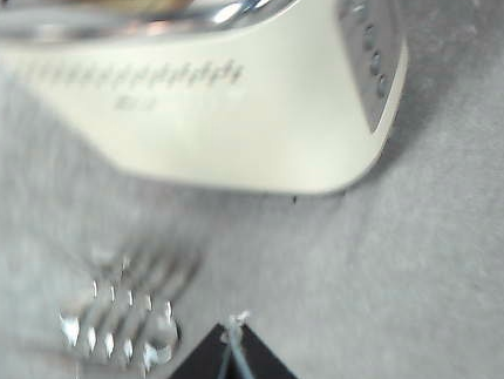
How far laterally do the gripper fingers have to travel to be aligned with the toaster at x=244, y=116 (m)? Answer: right: 0.003 m
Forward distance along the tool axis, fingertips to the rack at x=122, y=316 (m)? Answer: 0.246 m
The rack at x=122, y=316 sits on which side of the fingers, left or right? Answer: left
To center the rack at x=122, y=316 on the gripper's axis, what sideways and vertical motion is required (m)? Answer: left: 0.091 m and down: 0.139 m
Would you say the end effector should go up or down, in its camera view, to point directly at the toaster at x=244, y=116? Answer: up
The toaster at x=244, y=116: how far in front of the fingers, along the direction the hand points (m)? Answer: 0.187 m
